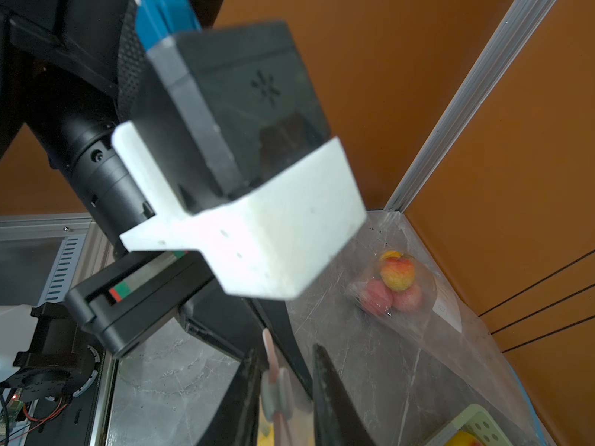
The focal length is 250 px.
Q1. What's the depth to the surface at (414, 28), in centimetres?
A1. 44.8 centimetres

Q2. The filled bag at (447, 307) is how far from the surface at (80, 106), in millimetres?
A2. 539 millimetres

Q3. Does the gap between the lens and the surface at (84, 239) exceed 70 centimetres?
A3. Nope

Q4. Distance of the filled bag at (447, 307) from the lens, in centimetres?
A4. 45.8 centimetres

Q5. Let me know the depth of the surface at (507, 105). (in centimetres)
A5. 51.9 centimetres

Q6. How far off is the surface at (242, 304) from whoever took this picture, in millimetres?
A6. 112 millimetres

